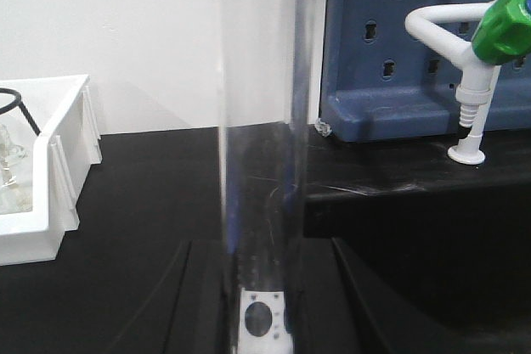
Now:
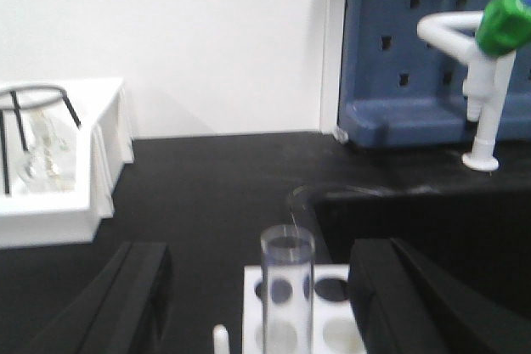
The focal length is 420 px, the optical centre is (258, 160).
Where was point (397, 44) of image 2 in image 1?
[381, 32]
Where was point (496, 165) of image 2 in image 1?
[482, 158]
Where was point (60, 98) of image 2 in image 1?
[15, 104]
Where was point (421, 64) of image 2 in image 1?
[406, 51]
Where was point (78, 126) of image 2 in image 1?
[37, 133]
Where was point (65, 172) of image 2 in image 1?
[25, 180]
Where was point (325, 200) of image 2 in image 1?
[308, 204]
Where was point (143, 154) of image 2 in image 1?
[111, 154]
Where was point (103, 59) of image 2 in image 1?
[64, 50]
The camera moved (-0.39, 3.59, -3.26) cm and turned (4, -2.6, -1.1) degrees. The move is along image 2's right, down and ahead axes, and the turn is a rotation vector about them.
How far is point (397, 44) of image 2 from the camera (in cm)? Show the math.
Match in image 1: (381, 32)
Lens distortion: small
With the camera's turn undone = (381, 32) rotated by (-4, 2.6, 1.1) degrees = (402, 64)
Parallax in y = 64 - 44 = 20 px
Pixels from centre = 64 - 160 = -96 px
Depth = (focal length × move down - pixels from centre × move ahead) / parallax = (420 × 3.59 - (-96) × (-3.26)) / 20 = (1507.8 - 312.96) / 20 = 1194.84 / 20 = 59.7 cm
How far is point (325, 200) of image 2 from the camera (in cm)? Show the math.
Match in image 1: (308, 204)
Lens distortion: small
With the camera's turn undone = (308, 204) rotated by (-4, 2.6, 1.1) degrees = (327, 235)
Parallax in y = 235 - 200 = 35 px
Pixels from centre = 235 - 160 = 75 px
Depth = (focal length × move down - pixels from centre × move ahead) / parallax = (420 × 3.59 - 75 × (-3.26)) / 35 = (1507.8 - (-244.5)) / 35 = 1752.3 / 35 = 50.1 cm
